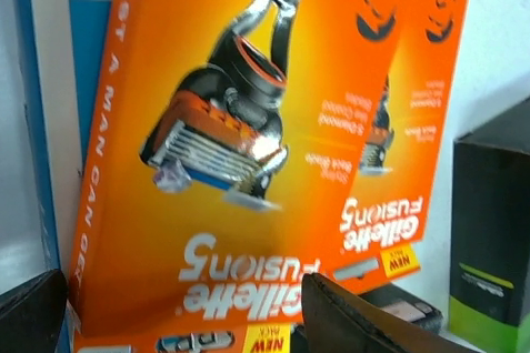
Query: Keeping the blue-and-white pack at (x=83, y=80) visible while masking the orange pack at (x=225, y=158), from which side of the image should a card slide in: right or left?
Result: right
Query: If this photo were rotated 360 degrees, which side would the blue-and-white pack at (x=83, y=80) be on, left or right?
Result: left
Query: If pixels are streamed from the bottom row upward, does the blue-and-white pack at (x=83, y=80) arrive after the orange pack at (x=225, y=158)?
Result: yes
